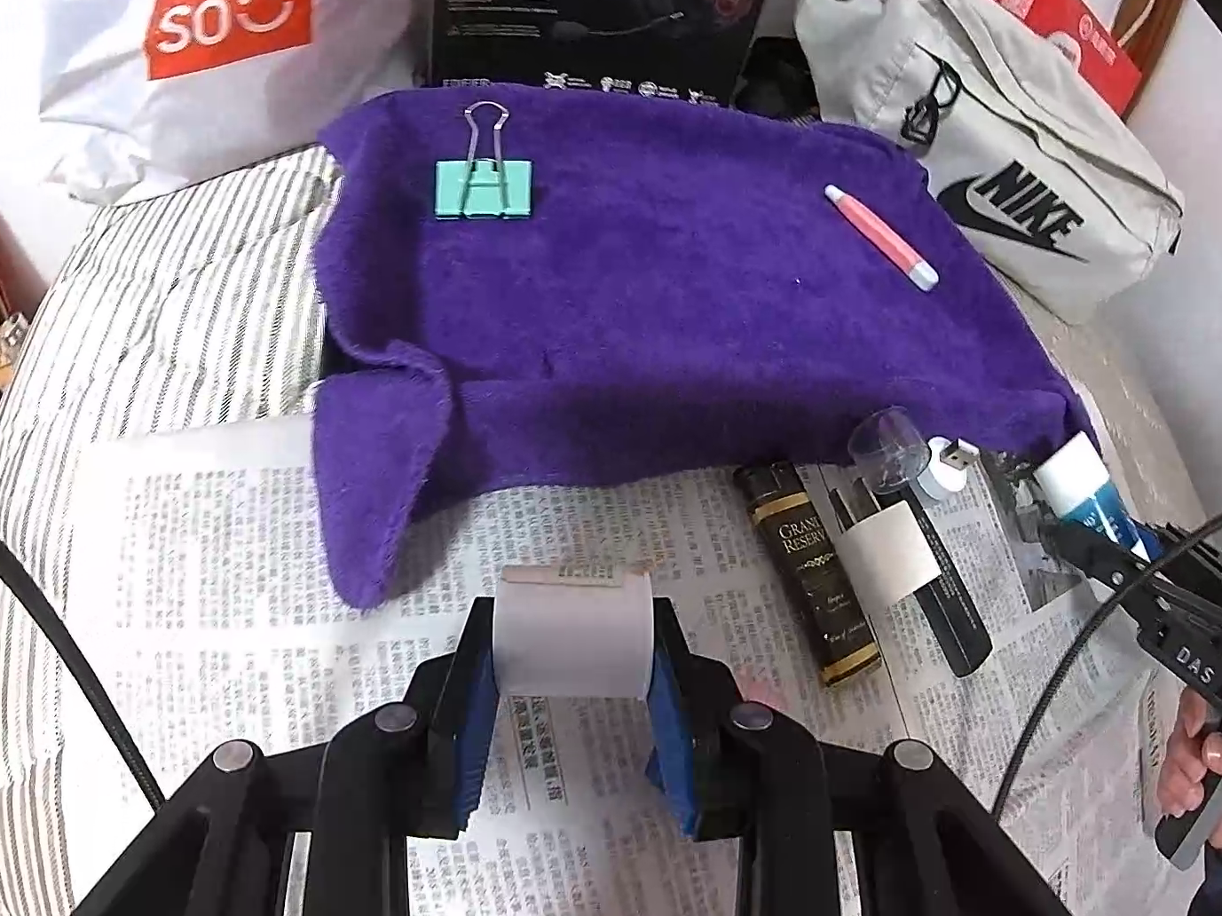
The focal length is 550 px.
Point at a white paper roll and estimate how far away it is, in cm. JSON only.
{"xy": [571, 629], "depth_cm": 9.9}
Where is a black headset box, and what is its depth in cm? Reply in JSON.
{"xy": [581, 17], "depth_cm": 24.2}
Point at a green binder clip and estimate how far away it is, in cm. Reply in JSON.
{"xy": [473, 189], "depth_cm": 21.1}
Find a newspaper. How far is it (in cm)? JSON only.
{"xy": [571, 894], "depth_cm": 11.0}
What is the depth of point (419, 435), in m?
0.127
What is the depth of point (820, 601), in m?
0.151
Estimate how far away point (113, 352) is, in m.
0.170
